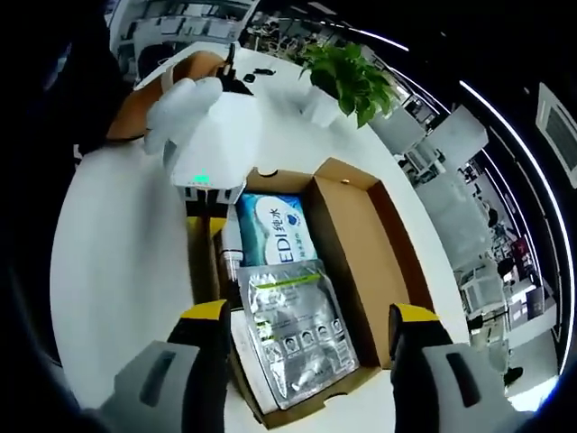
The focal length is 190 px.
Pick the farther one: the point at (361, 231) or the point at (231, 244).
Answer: The point at (361, 231)
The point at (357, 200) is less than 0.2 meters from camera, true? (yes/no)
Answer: No
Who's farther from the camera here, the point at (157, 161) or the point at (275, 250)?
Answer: The point at (157, 161)
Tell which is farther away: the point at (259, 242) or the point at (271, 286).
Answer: The point at (259, 242)
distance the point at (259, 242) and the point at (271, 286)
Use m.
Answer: Roughly 0.056 meters
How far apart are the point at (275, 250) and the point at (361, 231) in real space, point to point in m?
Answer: Roughly 0.144 meters
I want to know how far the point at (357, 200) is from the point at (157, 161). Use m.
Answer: Roughly 0.379 meters
